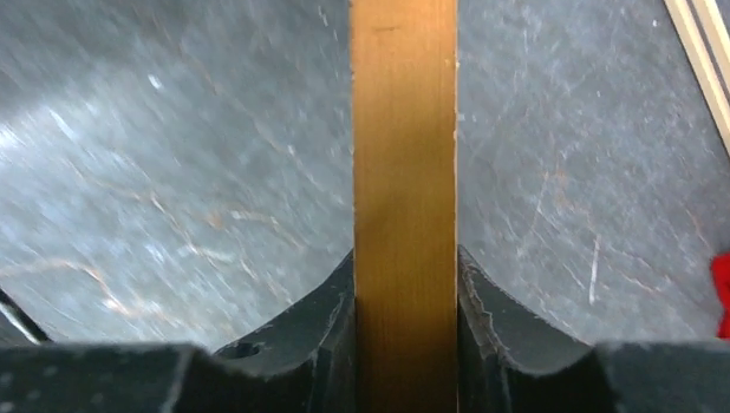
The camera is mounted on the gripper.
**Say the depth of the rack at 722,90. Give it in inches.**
19.2 inches

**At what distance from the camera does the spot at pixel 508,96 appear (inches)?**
17.6 inches

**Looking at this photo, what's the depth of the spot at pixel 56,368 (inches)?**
1.4 inches

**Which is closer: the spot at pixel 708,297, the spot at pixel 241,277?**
the spot at pixel 241,277

